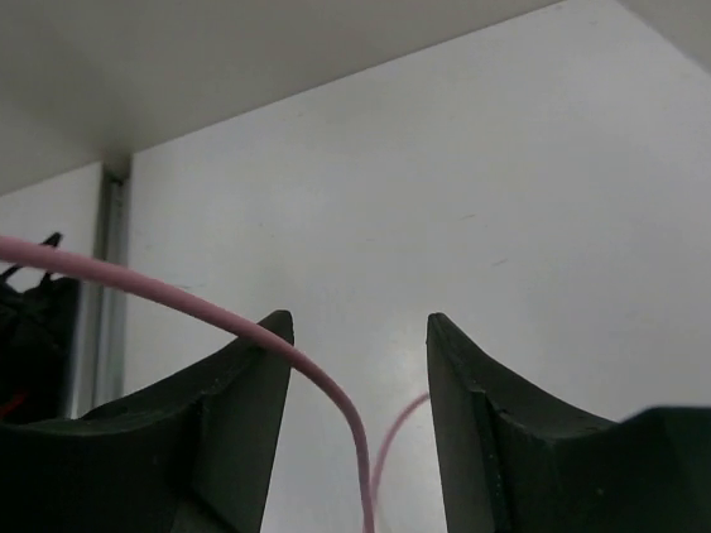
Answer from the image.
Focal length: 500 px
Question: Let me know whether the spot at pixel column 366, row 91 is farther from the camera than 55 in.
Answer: Nope.

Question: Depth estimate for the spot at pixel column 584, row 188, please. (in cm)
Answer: 48.8 cm.

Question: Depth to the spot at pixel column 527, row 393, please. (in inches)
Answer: 3.3 in.

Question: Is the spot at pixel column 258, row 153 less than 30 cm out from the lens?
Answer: Nope.

